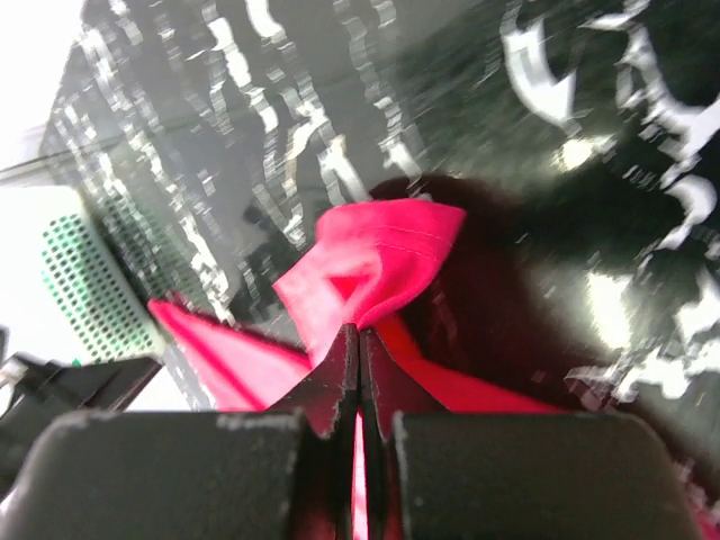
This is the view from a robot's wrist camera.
Of the point at (x=561, y=333) and the point at (x=452, y=297), the lower depth value goes to the point at (x=561, y=333).
Measured from the camera, the sleeve at (x=377, y=253) is 0.159 meters away.
The camera sees the point at (x=68, y=333) at a depth of 0.578 meters.
